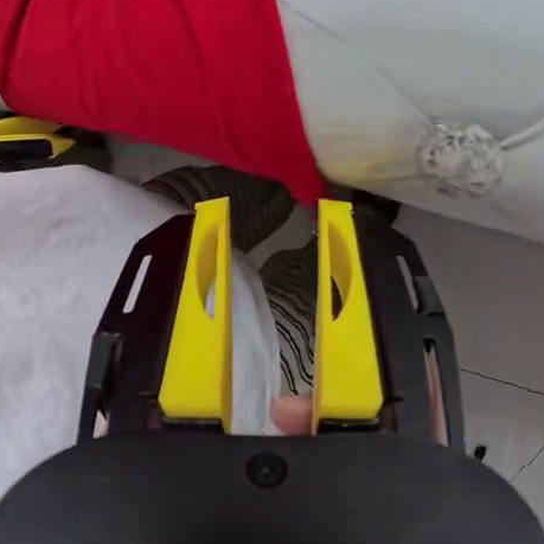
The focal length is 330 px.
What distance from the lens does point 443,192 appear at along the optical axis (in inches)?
5.11

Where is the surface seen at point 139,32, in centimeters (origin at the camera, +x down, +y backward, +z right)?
(-14.5, -15.9, -8.2)

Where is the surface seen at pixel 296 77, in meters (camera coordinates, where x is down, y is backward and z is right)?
(-0.089, -0.136, 0.013)

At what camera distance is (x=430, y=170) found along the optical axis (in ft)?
0.420

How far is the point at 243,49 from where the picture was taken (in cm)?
13.9

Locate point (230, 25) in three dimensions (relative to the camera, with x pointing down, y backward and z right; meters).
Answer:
(-0.123, -0.136, -0.020)

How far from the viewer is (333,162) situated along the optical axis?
0.153 meters

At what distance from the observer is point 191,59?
152mm

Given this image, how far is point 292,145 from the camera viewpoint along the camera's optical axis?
0.157 m

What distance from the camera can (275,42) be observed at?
132 millimetres

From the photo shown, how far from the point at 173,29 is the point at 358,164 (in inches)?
5.04

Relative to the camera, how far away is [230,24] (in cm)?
13.6

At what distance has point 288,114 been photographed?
147mm
